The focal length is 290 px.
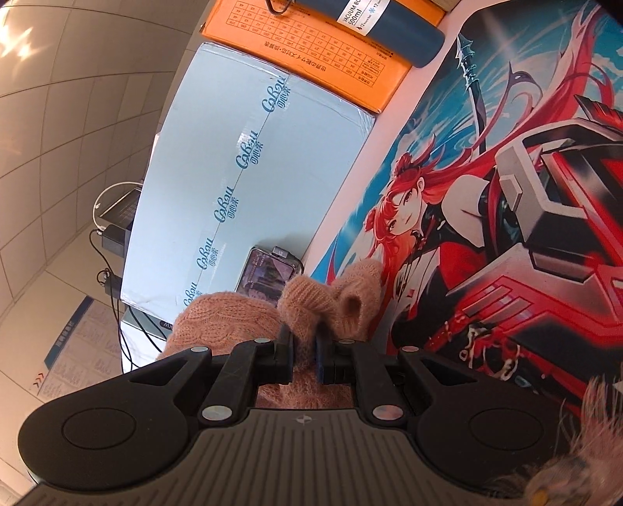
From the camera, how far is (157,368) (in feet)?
0.24

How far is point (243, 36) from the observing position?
307mm

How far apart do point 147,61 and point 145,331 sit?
331.9 centimetres

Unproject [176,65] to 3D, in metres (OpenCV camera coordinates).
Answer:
(-1.709, -2.655, 3.055)

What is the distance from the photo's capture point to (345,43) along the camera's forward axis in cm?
30.7

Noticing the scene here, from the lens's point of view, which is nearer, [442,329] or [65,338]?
[442,329]

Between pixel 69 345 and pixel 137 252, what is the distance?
2327mm

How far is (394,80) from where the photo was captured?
0.33 m

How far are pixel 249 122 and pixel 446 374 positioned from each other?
1.259 ft

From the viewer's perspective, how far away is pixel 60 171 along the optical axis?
6.195 feet

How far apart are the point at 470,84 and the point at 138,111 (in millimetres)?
3846

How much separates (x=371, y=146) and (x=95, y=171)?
3.37 m

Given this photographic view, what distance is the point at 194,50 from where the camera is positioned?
2.99 m

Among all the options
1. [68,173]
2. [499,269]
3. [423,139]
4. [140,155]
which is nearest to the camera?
[499,269]

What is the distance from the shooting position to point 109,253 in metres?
2.79

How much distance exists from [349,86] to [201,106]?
0.21m

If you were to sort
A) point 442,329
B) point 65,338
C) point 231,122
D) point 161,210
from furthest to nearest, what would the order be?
1. point 65,338
2. point 161,210
3. point 231,122
4. point 442,329

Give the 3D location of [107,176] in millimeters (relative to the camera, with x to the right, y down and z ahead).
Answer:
(-2388, -1024, 2898)

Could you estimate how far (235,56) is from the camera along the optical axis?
0.32 metres

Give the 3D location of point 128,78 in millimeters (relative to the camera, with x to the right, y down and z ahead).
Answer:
(-1831, -1921, 2236)

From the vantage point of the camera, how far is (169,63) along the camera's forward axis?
2.85 meters

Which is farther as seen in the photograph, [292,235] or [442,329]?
[292,235]

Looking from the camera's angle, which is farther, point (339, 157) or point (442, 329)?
point (339, 157)
